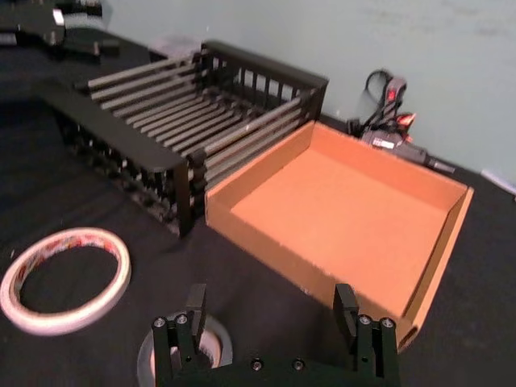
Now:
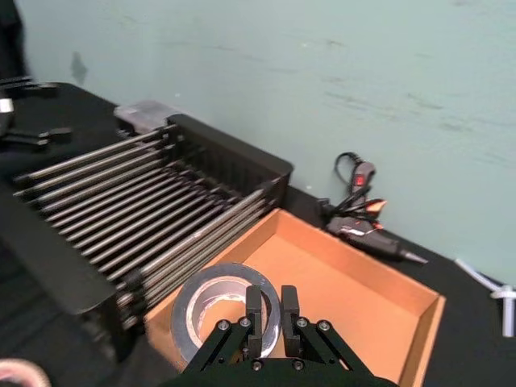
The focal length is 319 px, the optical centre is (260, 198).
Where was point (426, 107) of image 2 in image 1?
[463, 12]
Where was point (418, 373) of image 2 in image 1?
[449, 240]
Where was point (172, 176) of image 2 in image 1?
[208, 100]
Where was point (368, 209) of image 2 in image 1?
[398, 122]
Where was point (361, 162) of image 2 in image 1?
[392, 78]
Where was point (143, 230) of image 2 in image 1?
[188, 141]
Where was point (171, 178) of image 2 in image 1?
[207, 102]
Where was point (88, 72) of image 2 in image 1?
[113, 14]
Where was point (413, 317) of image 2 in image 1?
[441, 213]
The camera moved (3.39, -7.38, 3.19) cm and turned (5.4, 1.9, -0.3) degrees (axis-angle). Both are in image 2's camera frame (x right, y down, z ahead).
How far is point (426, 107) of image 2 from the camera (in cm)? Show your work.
Same point in image 1: (463, 12)
Lens distortion: small
Without the rotation = (463, 12) rotated by (-5.4, -1.9, 0.3) degrees = (440, 54)
Disparity in y = 54 − 107 = -53 px
Pixels from centre = 54 − 198 = -144 px
Depth = (focal length × move down − pixels from centre × move ahead) ÷ disparity = (319 × (-7.38) − (-144) × 3.19) ÷ (-53) = (-2354.22 − (-459.36)) ÷ (-53) = -1894.86 ÷ (-53) = 35.8 cm
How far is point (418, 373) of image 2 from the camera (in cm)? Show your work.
Same point in image 1: (449, 240)
Lens distortion: small
Without the rotation = (449, 240) rotated by (-5.4, -1.9, 0.3) degrees = (438, 271)
Disparity in y = 271 − 373 = -102 px
Pixels from centre = 271 − 198 = 73 px
Depth = (focal length × move down − pixels from centre × move ahead) ÷ disparity = (319 × (-7.38) − 73 × 3.19) ÷ (-102) = (-2354.22 − 232.87) ÷ (-102) = -2587.09 ÷ (-102) = 25.4 cm
